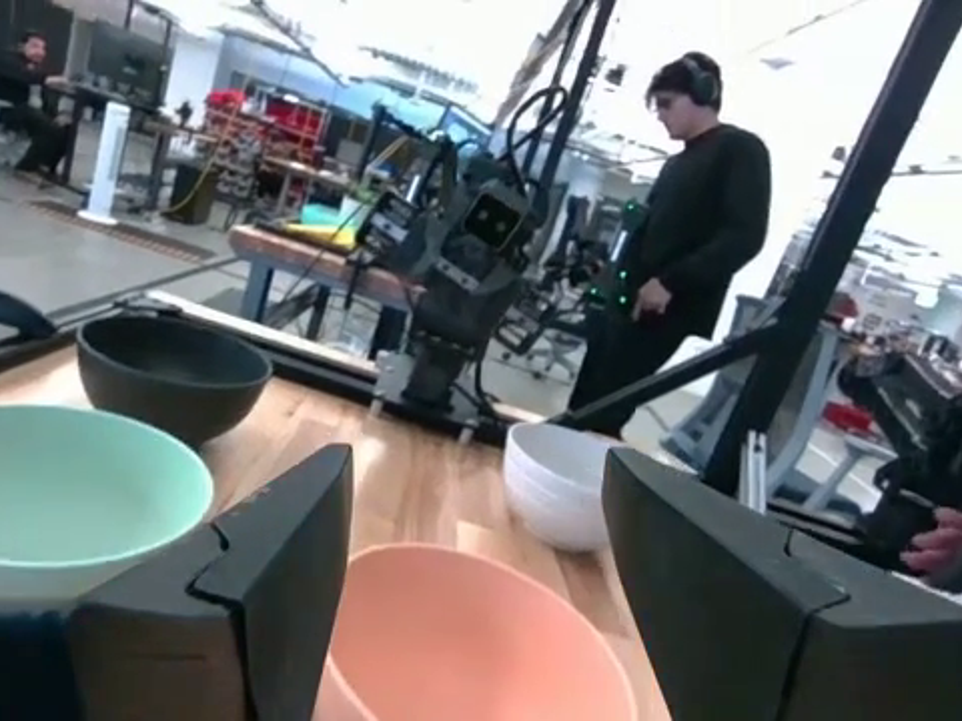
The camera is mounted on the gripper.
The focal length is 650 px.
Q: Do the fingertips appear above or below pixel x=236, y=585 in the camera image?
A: above
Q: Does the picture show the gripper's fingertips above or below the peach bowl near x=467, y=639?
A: above
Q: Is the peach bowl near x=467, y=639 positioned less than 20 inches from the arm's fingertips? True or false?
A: true
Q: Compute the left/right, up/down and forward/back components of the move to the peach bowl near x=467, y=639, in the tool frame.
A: 0.4 inches right, then 8.0 inches down, then 7.2 inches forward
